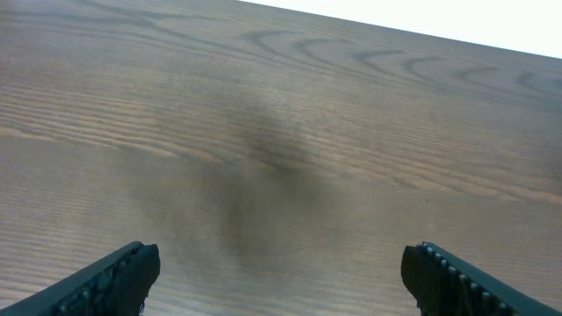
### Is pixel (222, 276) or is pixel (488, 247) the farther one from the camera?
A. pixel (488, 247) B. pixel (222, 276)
A.

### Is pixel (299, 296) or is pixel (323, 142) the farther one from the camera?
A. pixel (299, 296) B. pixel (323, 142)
B.

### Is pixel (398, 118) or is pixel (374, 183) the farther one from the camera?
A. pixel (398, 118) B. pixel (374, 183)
A.

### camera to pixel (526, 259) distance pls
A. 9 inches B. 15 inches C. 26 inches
B.

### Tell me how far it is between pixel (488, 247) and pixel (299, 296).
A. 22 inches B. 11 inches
B.

